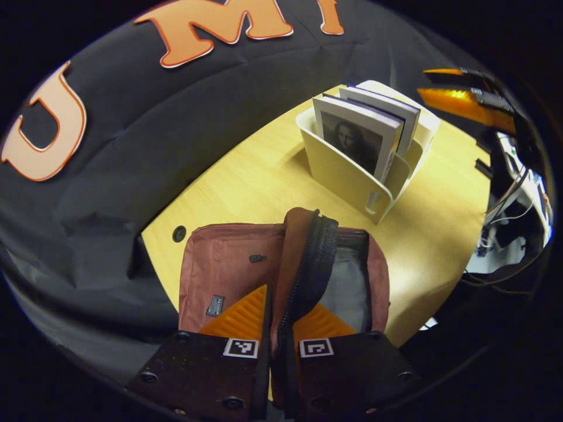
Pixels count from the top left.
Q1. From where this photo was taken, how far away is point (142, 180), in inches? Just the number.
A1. 15

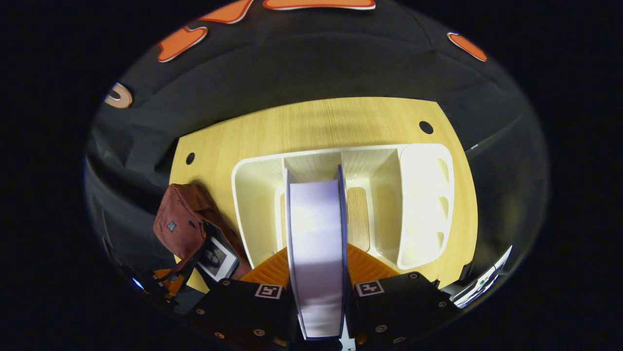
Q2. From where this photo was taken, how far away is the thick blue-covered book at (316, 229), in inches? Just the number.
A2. 4

